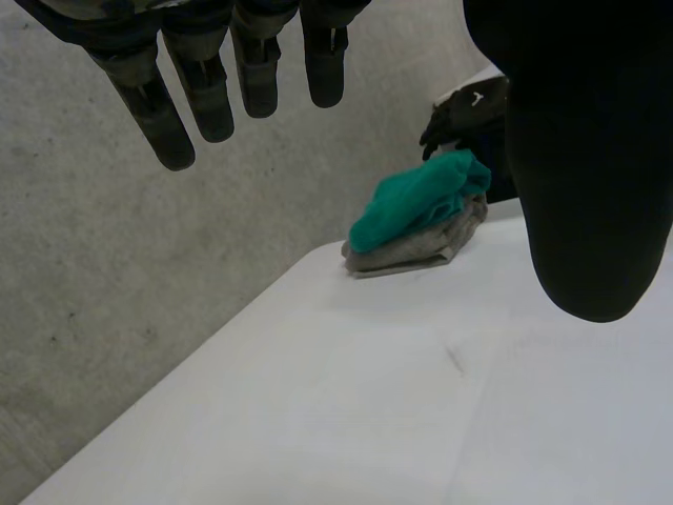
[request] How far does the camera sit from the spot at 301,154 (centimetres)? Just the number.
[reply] 103.0
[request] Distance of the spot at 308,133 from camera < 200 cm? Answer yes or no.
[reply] yes
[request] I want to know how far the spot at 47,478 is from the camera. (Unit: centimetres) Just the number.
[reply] 55.0
